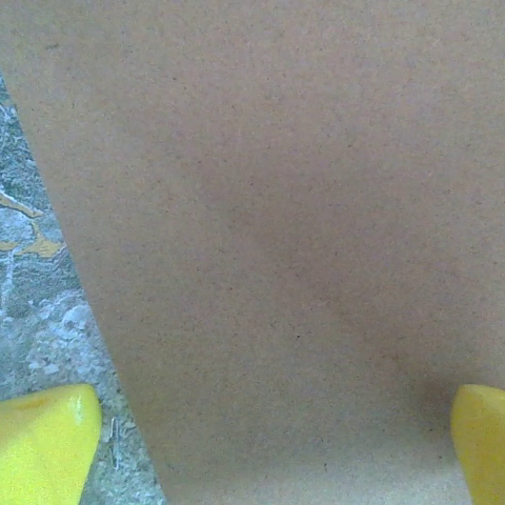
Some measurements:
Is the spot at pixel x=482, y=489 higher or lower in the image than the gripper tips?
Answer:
lower
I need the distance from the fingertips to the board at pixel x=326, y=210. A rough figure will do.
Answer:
approx. 5 centimeters
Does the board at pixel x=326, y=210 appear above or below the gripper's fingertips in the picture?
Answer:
above
